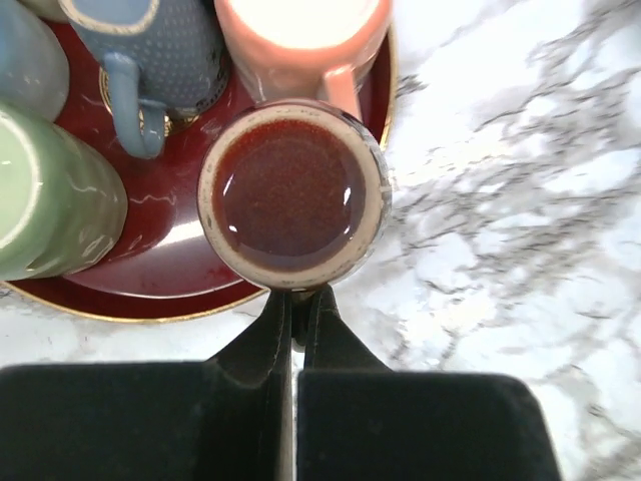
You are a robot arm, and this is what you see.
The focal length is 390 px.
Question: Ranking pixel column 44, row 359 and pixel column 544, row 446 by distance from the camera, which comes out farther?
Answer: pixel column 44, row 359

Question: Ranking pixel column 576, row 117 and pixel column 302, row 70 by distance from the camera, which comes out farther?
Answer: pixel column 576, row 117

Question: For the log: distance between pixel column 544, row 446 and pixel column 552, row 357 in mm? Digits only.
Answer: 295

Question: How much distance separates the camera from pixel column 616, row 125 in mm? Digits only.
Answer: 273

Question: Pixel column 419, row 325 — depth in mm? Digits only.
Answer: 271

Question: what is distance of pixel column 552, row 357 to the camera
Report lengths in mm. Digits only.
Answer: 278

Question: how far pixel column 576, row 117 from pixel column 302, row 70
Report lengths in mm. Digits only.
Answer: 210

